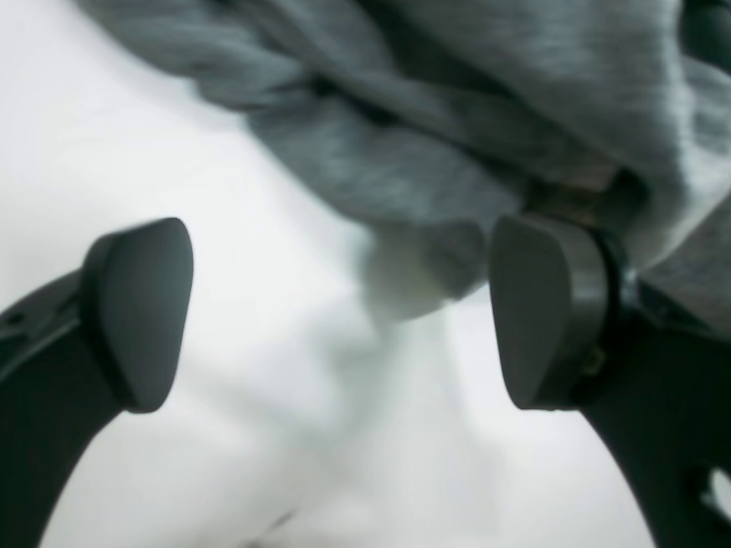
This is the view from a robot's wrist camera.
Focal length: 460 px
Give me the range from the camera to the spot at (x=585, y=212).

From where the picture was taken, the spot at (x=585, y=212) is about 0.135 m away.

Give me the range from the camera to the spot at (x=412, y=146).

From where the picture was taken, the spot at (x=412, y=146) is about 0.139 m away.

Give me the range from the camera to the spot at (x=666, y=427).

From where the picture was taken, the spot at (x=666, y=427) is about 0.066 m away.

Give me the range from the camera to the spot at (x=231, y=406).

From where the picture was taken, the spot at (x=231, y=406) is about 0.142 m away.

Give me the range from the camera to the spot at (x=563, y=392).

From where the picture was taken, the spot at (x=563, y=392) is about 0.080 m away.

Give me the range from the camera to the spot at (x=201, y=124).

From where the picture was taken, the spot at (x=201, y=124) is about 0.161 m away.

